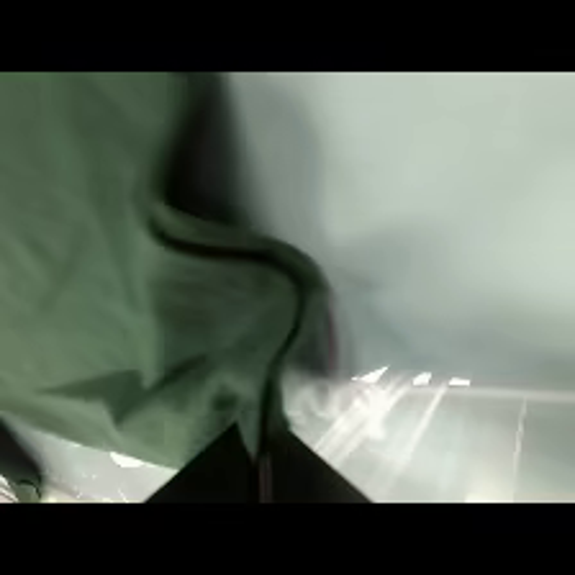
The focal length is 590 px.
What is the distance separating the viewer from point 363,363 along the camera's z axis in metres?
0.174

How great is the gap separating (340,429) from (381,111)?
112 mm

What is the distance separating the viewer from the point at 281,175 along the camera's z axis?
153 mm

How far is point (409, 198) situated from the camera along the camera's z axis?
0.425 ft

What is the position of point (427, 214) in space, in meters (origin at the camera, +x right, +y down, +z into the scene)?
(0.039, -0.023, 0.128)

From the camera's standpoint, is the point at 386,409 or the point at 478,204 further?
the point at 386,409

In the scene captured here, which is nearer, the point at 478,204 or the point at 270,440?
the point at 478,204

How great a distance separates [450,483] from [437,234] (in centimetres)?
8.7

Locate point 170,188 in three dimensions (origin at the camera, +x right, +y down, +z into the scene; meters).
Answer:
(-0.024, -0.040, 0.180)

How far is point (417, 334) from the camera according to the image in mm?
153

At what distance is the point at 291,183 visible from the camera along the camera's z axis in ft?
0.498

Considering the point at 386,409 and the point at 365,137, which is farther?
the point at 386,409

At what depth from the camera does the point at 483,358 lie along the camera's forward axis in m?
0.143

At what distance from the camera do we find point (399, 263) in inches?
5.51

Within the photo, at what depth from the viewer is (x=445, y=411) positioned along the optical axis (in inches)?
6.40

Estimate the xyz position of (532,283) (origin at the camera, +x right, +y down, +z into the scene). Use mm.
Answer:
(59, -7, 123)

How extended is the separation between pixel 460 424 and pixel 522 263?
0.187 feet

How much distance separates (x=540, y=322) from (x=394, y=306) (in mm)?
36

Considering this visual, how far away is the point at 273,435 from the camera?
177mm
